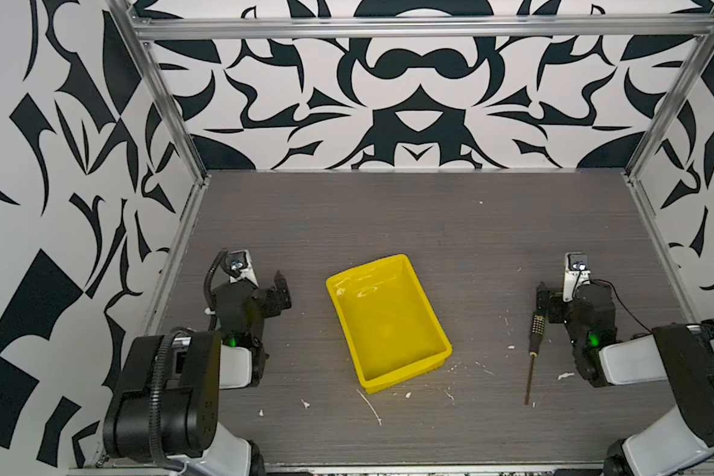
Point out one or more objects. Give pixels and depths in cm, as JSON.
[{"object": "yellow plastic bin", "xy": [391, 331], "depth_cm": 95.5}, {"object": "aluminium frame crossbar", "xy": [134, 27], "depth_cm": 93.5}]
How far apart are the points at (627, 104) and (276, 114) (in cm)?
86.9
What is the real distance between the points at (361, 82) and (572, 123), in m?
0.542
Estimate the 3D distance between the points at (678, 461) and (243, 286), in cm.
65.8
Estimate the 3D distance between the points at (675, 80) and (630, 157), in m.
0.245
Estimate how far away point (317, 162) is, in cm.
125.6
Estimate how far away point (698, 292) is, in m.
1.028
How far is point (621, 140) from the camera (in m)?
1.198
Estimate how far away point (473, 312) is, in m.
0.981
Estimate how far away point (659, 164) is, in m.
1.178
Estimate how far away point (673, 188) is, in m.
1.117
